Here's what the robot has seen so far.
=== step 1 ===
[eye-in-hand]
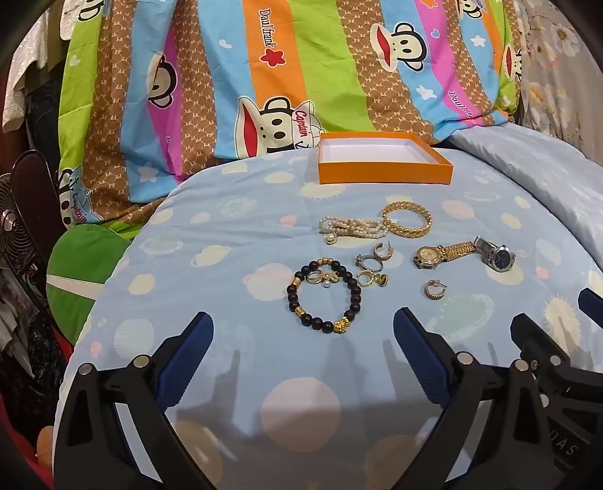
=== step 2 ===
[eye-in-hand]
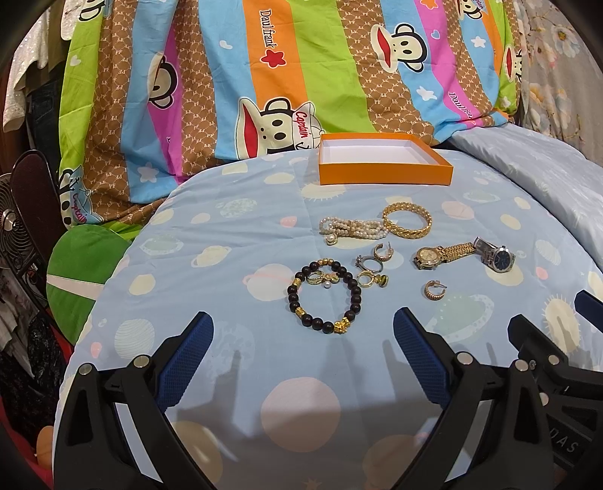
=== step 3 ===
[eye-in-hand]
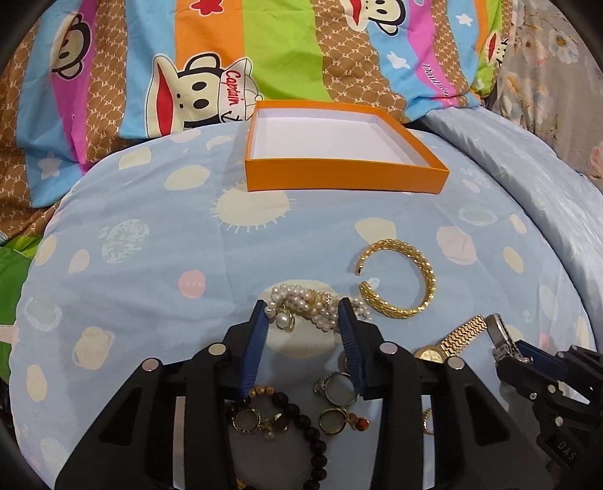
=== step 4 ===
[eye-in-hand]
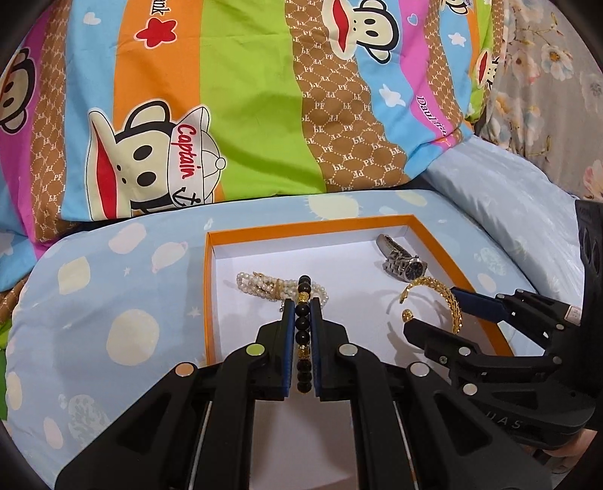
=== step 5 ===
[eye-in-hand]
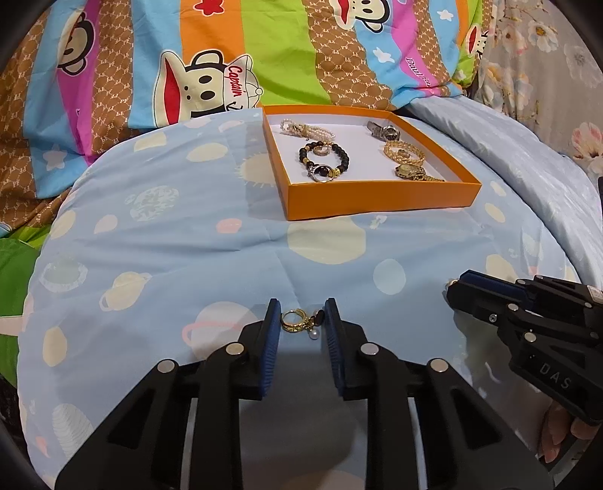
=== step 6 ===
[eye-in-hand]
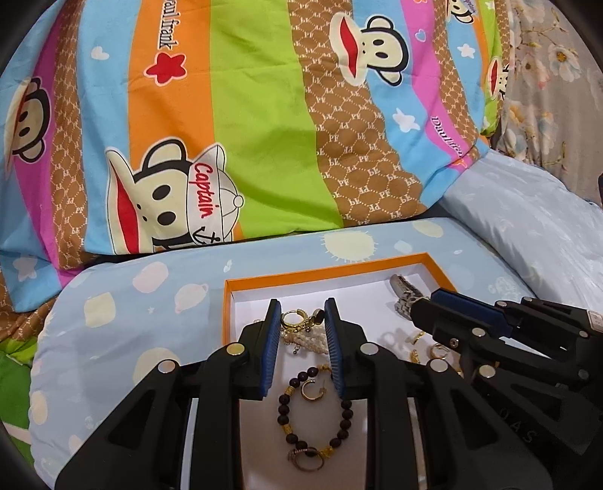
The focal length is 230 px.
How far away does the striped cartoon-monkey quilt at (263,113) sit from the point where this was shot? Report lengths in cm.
29.7 centimeters

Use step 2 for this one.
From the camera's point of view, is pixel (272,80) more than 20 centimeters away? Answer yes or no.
yes

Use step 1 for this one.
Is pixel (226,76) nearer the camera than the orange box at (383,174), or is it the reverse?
the orange box at (383,174)

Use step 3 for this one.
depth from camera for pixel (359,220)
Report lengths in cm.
18.2 centimeters

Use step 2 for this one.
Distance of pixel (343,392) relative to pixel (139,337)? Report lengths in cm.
17.3 centimeters

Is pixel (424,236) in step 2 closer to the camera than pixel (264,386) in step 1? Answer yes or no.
no

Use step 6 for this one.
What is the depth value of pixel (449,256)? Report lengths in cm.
26.2 centimeters

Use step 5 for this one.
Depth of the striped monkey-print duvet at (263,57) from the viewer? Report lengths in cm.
34.6 centimeters

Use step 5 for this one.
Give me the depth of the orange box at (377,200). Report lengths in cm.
17.1 centimeters

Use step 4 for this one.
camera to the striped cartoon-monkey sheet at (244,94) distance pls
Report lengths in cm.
26.8 centimeters

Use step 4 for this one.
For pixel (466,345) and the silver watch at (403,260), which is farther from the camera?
the silver watch at (403,260)

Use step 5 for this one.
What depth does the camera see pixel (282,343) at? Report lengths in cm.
11.4 centimeters

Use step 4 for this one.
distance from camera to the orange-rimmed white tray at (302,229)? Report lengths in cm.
20.2 centimeters

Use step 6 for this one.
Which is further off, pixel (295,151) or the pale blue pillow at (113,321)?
pixel (295,151)

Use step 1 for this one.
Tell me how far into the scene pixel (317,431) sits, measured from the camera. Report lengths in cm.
10.0 centimeters

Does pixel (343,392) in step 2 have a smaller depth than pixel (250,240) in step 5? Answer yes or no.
yes

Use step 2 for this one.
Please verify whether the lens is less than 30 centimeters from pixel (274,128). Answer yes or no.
no

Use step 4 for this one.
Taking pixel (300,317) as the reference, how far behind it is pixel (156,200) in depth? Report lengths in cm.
13.1 centimeters

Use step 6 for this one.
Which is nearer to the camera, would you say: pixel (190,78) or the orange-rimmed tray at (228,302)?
the orange-rimmed tray at (228,302)

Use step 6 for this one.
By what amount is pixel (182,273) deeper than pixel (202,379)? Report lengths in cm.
16.9 centimeters

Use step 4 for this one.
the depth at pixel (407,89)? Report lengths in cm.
38.3 centimeters

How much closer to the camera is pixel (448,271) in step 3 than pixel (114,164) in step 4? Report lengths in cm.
6.0 centimeters

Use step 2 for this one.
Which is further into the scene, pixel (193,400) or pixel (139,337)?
pixel (139,337)

